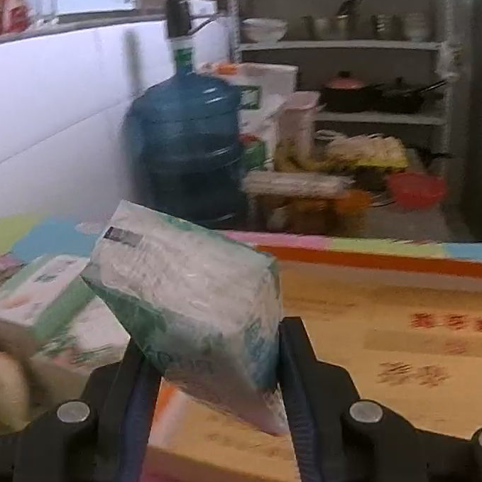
Which way does the shallow orange-rimmed cardboard box at [461, 346] need to move relative to the camera to reach the green-and-white tissue pack, farther or closer? Return JSON. -> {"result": "closer"}
Is the green-and-white tissue pack under 40mm across? Return JSON. -> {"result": false}
To put the shallow orange-rimmed cardboard box at [461, 346] where the green-and-white tissue pack is, should it go right or left in the photo? Return JSON. -> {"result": "left"}
